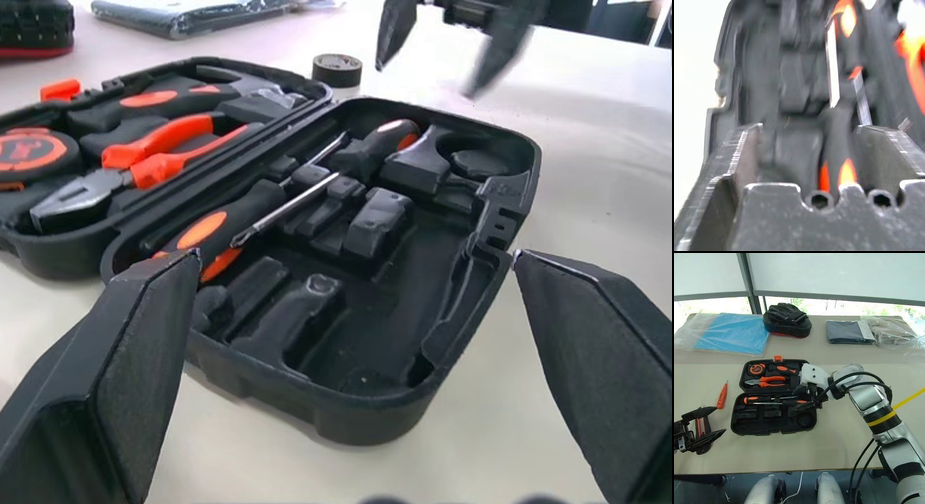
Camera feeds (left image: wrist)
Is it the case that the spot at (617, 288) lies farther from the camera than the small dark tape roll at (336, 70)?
No.
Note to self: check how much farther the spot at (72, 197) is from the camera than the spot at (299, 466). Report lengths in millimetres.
61
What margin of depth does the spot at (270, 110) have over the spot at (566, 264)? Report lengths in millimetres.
234
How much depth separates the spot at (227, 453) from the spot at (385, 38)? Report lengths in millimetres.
122
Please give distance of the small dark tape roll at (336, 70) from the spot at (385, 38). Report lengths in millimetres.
174
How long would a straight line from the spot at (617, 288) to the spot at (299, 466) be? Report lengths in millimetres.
113
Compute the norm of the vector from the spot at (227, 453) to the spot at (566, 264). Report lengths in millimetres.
119
